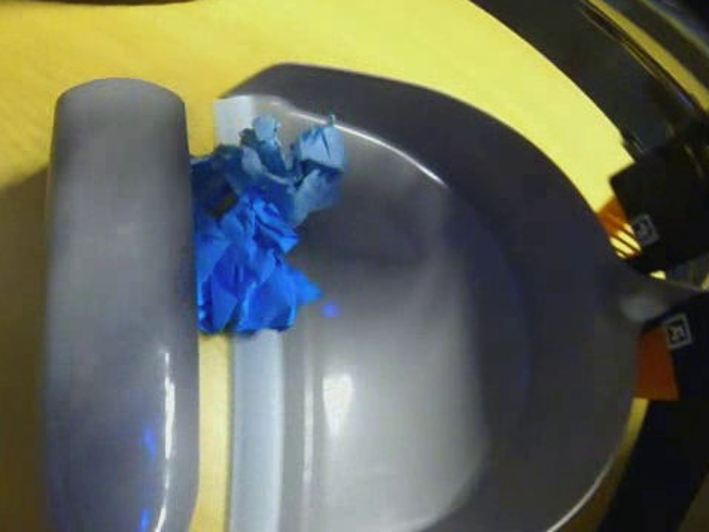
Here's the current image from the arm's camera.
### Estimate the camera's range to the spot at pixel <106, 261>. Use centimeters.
Approximately 8.3 centimetres.

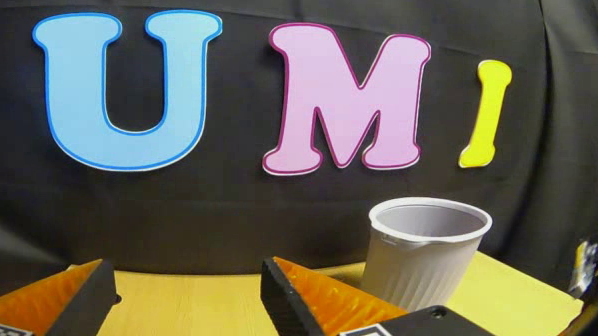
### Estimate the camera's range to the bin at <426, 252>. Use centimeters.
Approximately 44.6 centimetres.

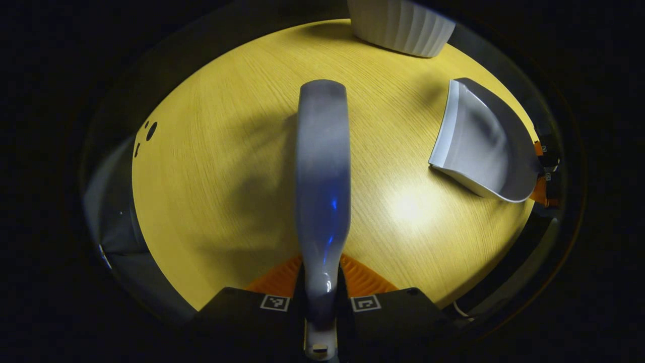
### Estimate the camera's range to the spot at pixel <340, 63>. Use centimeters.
Approximately 14.2 centimetres.

